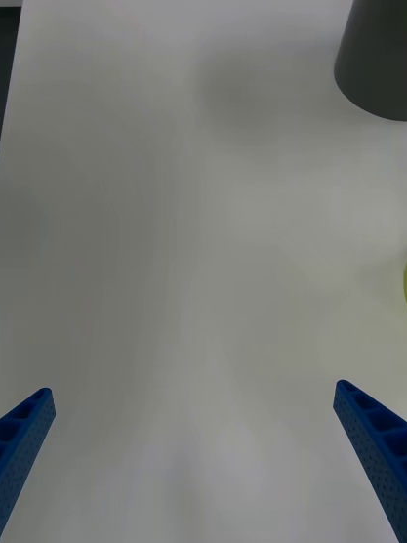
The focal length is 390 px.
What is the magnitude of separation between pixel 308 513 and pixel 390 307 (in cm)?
21.3

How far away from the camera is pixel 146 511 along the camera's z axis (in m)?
0.288

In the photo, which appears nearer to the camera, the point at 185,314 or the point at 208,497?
the point at 208,497

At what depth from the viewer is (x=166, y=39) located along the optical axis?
0.536 metres

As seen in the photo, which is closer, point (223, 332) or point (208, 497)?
point (208, 497)

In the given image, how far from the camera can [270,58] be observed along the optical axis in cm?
53.9

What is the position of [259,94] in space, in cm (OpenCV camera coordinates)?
(7.2, -23.0, 50.6)

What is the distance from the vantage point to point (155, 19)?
1.813 ft

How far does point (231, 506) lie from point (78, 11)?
63.6 centimetres

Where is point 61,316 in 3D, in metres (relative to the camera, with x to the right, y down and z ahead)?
(-0.129, 0.041, 0.345)

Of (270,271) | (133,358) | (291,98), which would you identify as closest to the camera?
(133,358)

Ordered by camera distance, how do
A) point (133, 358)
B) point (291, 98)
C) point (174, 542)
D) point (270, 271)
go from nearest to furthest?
point (174, 542) → point (133, 358) → point (270, 271) → point (291, 98)

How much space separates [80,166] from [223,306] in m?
0.220

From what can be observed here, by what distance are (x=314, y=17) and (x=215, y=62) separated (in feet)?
0.633

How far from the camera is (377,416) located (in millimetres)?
136

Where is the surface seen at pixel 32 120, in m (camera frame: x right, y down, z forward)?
(-0.198, -0.175, 0.444)

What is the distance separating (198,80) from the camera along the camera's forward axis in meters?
0.506

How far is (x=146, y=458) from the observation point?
0.304 metres

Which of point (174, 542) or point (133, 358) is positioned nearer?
point (174, 542)

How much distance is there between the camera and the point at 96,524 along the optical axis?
0.277 m

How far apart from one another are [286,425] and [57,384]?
0.201m

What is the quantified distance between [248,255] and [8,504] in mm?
324

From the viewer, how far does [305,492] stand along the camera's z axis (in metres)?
0.311
